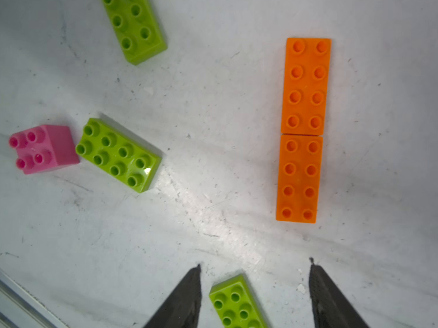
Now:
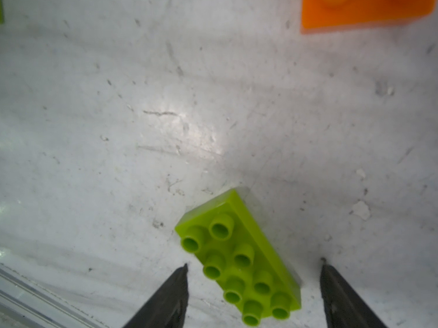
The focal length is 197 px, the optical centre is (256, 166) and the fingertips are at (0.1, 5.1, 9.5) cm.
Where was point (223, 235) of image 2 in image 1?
[236, 300]
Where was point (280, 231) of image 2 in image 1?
[263, 298]
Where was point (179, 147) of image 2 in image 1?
[217, 251]
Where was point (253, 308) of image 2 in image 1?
out of view
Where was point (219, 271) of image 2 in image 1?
[230, 321]
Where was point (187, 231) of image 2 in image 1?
[216, 297]
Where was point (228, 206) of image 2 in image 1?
[239, 283]
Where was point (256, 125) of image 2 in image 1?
[255, 246]
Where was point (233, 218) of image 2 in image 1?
[241, 290]
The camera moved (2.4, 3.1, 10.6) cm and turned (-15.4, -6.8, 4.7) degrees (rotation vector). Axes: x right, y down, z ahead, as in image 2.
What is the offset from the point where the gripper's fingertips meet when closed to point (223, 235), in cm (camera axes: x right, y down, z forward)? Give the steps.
Match in image 1: (236, 300)
Lens distortion: small
Without the rotation = (236, 300) rotated by (15.4, 6.8, -4.7) degrees = (268, 233)
Shift in x = 268 - 223 = 45 px
Pixels from centre = 268 - 256 = 12 px
Depth = (focal length · move right - pixels from centre · move ahead) / shift = (197 · 2.4 - 12 · 10.6) / 45 = (472.8 - 127.2) / 45 = 345.6 / 45 = 7.7 cm
Right of the camera ≈ -1.3 cm
Down from the camera ≈ 2.5 cm
From the fingertips = (right, down, depth) - fingertips = (-1.3, 2.5, 7.7) - (0.1, 5.1, 9.5) = (-1.4, -2.6, -1.8) cm
Between the fingers? no
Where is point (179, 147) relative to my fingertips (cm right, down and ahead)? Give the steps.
Match in image 1: (217, 251)
Lens distortion: small
Without the rotation = (217, 251) rotated by (15.4, 6.8, -4.7) degrees = (247, 194)
Shift in x = 247 - 179 = 68 px
Pixels from centre = 247 - 256 = -9 px
Depth = (focal length · move right - pixels from centre · move ahead) / shift = (197 · 2.4 - (-9) · 10.6) / 68 = (472.8 - (-95.4)) / 68 = 568.2 / 68 = 8.4 cm
Right of the camera = (x - centre x) · depth / focal length = (179 - 256) · 8.4 / 197 = -3.3 cm
Down from the camera = (y - centre y) · depth / focal length = (147 - 166) · 8.4 / 197 = -0.8 cm
From the fingertips = (right, down, depth) - fingertips = (-3.3, -0.8, 8.4) - (0.1, 5.1, 9.5) = (-3.4, -5.9, -1.1) cm
Between the fingers? no
